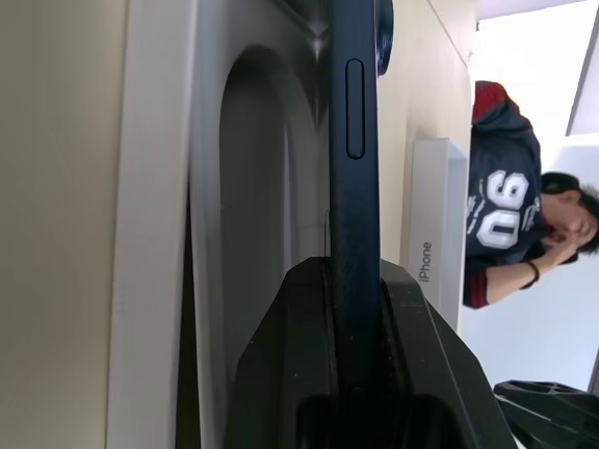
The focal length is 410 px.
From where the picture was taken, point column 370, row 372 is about 6.6 centimetres away.
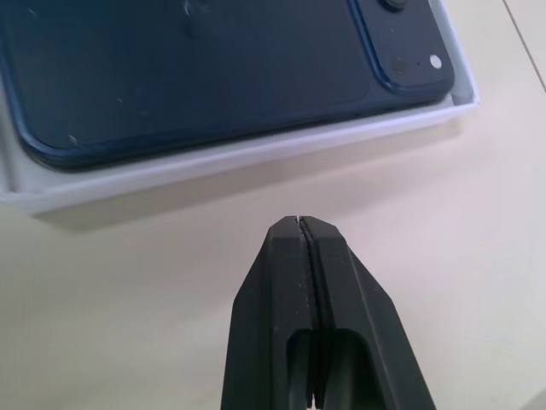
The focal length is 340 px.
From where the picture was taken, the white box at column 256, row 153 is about 12.3 centimetres away.
